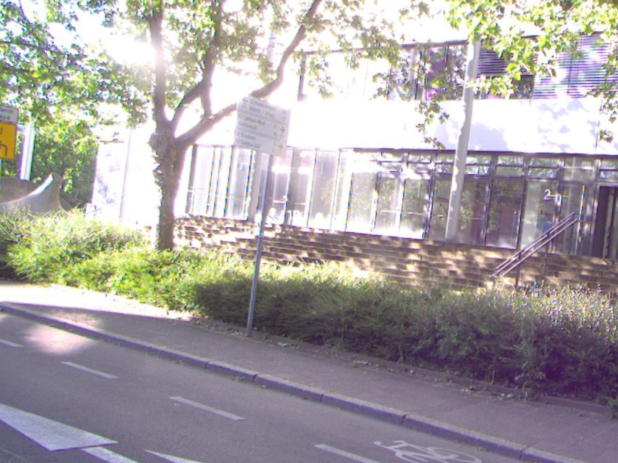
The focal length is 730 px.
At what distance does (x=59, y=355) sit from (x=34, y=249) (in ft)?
24.7

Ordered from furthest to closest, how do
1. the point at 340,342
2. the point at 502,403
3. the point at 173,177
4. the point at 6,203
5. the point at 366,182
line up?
1. the point at 366,182
2. the point at 6,203
3. the point at 173,177
4. the point at 340,342
5. the point at 502,403

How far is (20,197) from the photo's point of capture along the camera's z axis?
69.2 feet

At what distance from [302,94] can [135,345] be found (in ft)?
69.8

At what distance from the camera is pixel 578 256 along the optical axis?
695 inches

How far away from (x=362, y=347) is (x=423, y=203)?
21.2 m

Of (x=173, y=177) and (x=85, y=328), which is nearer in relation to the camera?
(x=85, y=328)

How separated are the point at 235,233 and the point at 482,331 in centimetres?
1636

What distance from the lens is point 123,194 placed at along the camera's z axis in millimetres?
31095

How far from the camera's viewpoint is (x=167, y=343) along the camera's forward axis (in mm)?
10756

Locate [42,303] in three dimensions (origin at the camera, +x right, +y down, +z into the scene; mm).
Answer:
(-4444, 1220, 13694)

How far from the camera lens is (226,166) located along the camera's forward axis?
34.6m

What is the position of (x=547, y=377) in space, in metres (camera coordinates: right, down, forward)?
(2.89, 1.71, 8.43)

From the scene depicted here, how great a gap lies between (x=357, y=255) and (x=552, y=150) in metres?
7.31

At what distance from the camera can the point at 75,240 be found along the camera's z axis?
53.1ft

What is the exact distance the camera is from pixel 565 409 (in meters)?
8.00

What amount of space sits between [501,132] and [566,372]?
16.5 m

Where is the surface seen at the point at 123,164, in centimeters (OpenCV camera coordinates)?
(-877, -309, 3860)

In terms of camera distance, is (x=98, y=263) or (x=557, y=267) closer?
(x=98, y=263)

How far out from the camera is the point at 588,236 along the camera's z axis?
2133 cm

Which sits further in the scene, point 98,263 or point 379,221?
point 379,221

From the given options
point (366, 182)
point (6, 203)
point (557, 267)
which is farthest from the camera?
point (366, 182)

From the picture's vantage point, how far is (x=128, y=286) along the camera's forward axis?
14.3 meters
